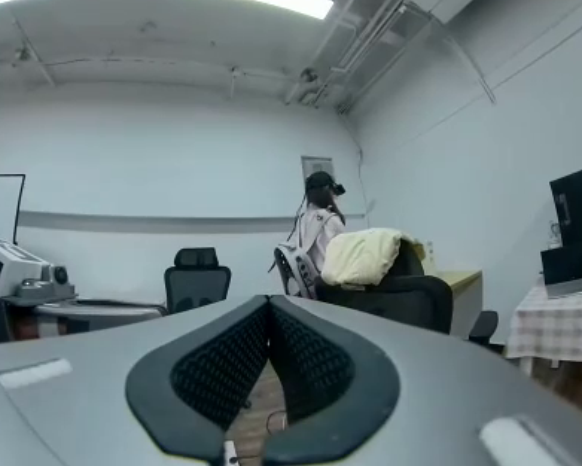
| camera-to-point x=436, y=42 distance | 160 centimetres |
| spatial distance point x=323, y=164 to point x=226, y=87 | 162 centimetres |
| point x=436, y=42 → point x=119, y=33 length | 340 centimetres |
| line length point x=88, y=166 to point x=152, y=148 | 74 centimetres |
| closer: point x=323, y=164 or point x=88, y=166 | point x=88, y=166 |
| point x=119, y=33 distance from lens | 138 centimetres |
